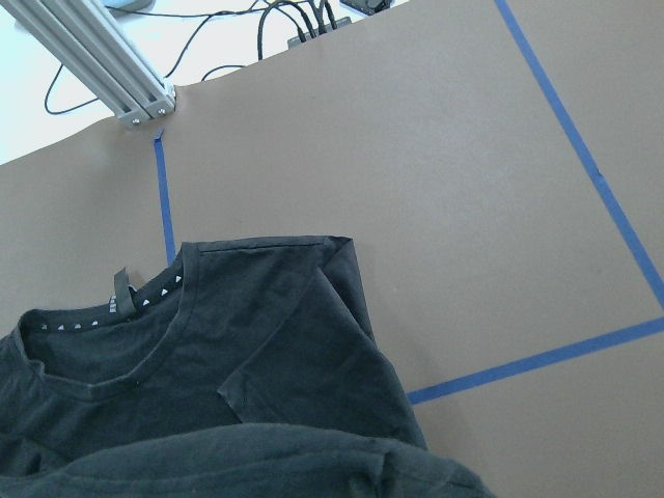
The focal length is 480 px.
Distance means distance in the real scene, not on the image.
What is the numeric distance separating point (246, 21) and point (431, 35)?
0.354 metres

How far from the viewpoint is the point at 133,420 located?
0.428 metres

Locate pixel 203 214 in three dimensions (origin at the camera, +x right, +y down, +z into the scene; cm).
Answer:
(-13.4, -3.4, 49.8)

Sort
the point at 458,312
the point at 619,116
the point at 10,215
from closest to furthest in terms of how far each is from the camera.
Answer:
the point at 458,312 → the point at 619,116 → the point at 10,215

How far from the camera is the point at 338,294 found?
419 mm

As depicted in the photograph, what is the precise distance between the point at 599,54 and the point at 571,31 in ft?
0.126

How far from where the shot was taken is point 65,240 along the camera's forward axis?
530 millimetres

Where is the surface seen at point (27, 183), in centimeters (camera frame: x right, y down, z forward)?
(-36.9, -7.8, 57.7)

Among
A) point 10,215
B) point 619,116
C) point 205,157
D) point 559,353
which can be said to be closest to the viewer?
point 559,353

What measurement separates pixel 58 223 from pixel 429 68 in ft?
1.446

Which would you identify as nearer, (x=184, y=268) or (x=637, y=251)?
(x=637, y=251)

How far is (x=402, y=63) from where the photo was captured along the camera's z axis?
0.507 meters

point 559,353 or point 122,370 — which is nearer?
point 559,353

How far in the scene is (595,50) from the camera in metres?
0.456

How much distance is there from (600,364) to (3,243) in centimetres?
61.7

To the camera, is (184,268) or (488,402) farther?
(184,268)

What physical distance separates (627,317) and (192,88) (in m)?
0.500

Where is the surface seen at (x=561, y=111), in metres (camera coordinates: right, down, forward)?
(0.211, -0.126, 0.442)

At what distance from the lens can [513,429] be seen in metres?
0.358

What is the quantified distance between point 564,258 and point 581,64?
0.650 ft

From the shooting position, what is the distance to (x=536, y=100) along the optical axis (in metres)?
0.453

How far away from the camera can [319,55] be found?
0.539 meters

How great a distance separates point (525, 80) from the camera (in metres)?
0.463
